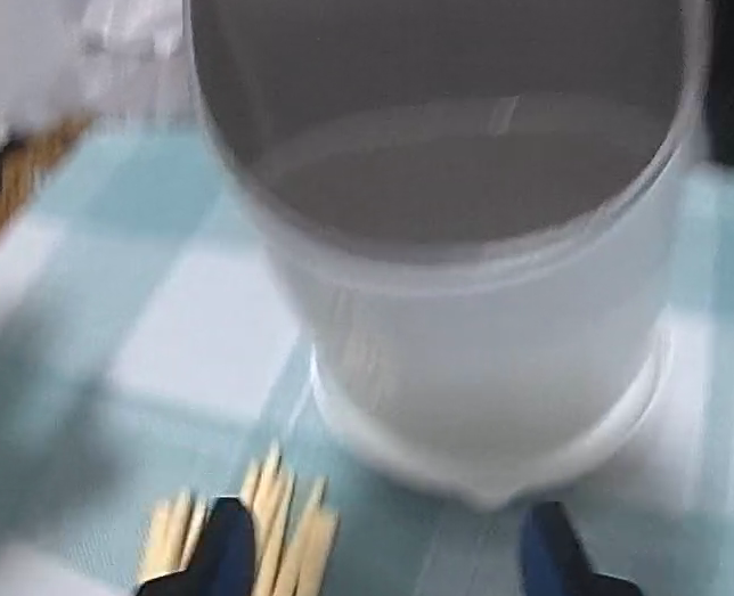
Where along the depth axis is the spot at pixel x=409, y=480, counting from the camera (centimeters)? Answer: 21.1 cm
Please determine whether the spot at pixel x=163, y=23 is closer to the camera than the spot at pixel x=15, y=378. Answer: no
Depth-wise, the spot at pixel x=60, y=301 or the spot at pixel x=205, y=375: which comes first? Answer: the spot at pixel x=205, y=375
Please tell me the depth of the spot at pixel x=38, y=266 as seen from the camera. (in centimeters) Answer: 32.3 cm
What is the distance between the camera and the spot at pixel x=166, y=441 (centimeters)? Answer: 24.2 cm
